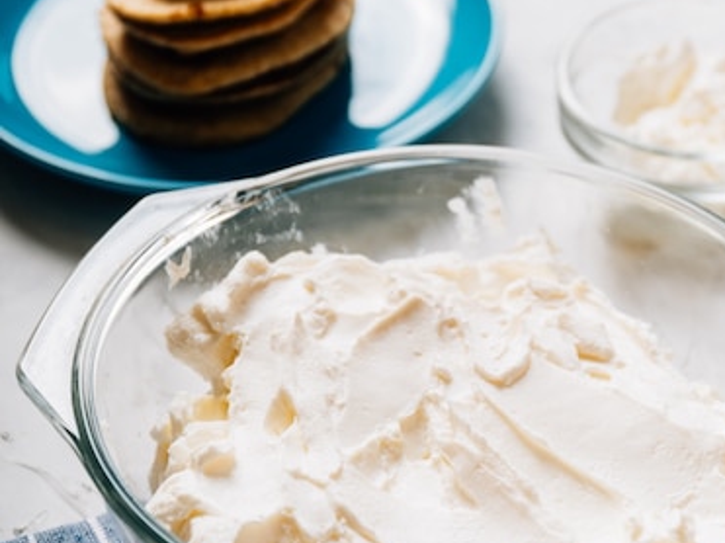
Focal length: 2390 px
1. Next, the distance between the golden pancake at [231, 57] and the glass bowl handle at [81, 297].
They're about 18.8 cm apart.
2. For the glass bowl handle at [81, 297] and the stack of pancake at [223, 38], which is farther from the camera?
The stack of pancake is further away.
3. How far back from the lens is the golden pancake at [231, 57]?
It's roughly 87.1 cm from the lens.
